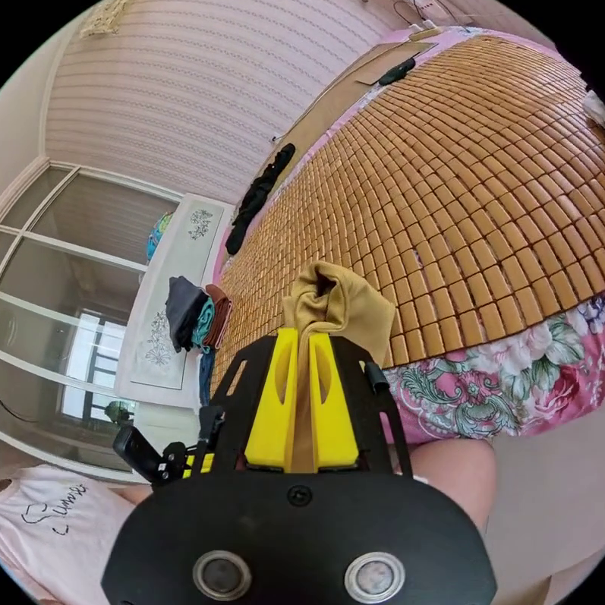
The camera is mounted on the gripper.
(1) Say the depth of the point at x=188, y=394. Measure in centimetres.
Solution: The camera is separated from the point at x=188, y=394 by 115.3cm.
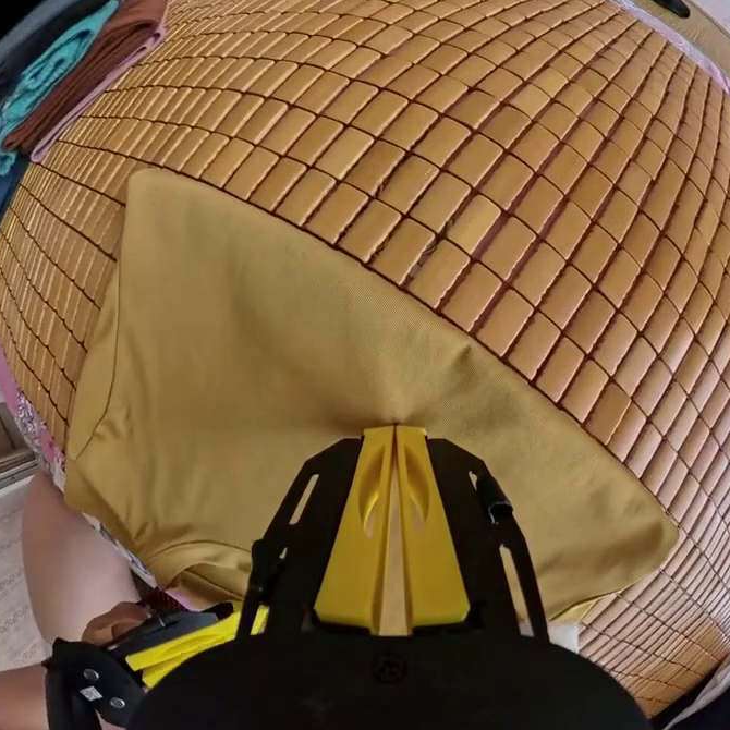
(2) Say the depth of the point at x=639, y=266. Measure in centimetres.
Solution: The camera is separated from the point at x=639, y=266 by 15.5cm.
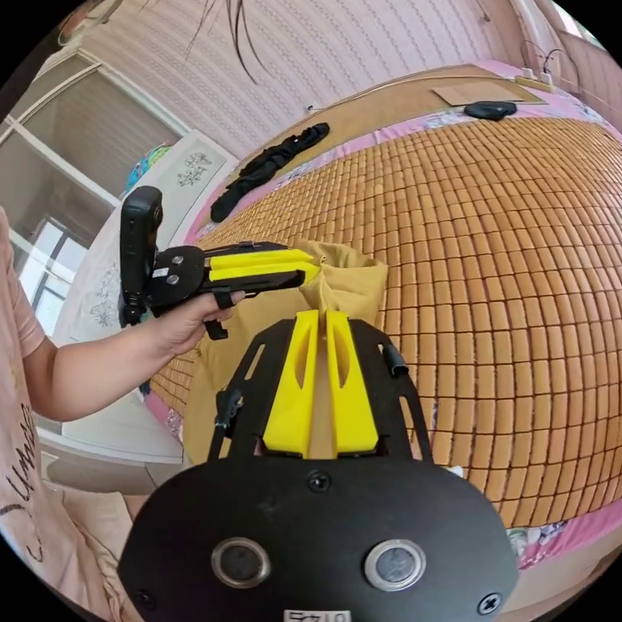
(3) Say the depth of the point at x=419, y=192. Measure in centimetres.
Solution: The camera is separated from the point at x=419, y=192 by 36.2cm.
